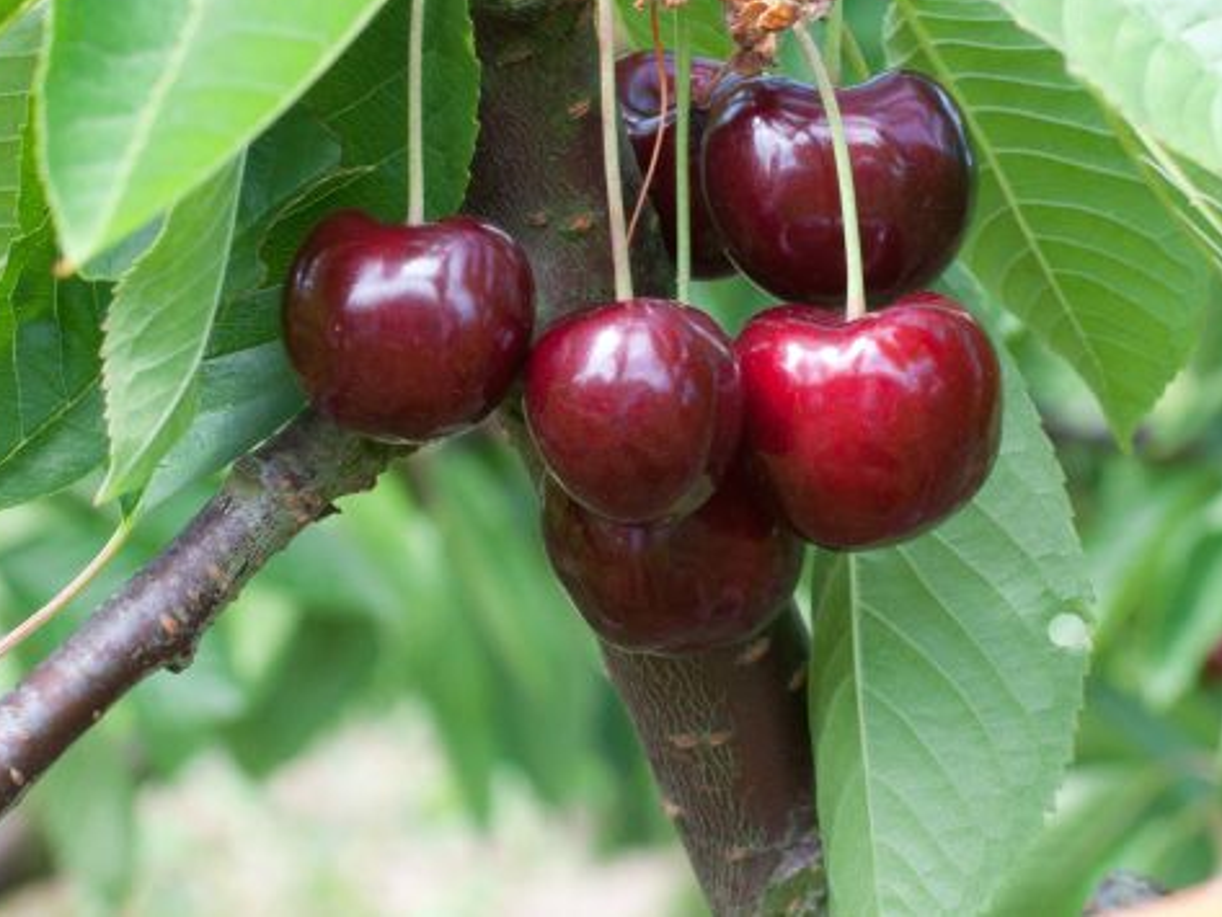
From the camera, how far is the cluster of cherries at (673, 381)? Somewhere near 32.2 centimetres.
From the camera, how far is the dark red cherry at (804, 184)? Somewhere near 34.6 centimetres.
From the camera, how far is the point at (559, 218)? Somewhere near 36.5 centimetres.
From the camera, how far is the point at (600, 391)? Somewhere near 32.3 centimetres.
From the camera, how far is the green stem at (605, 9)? Somewhere near 33.4 centimetres.
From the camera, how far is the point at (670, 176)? Somewhere near 37.1 centimetres.
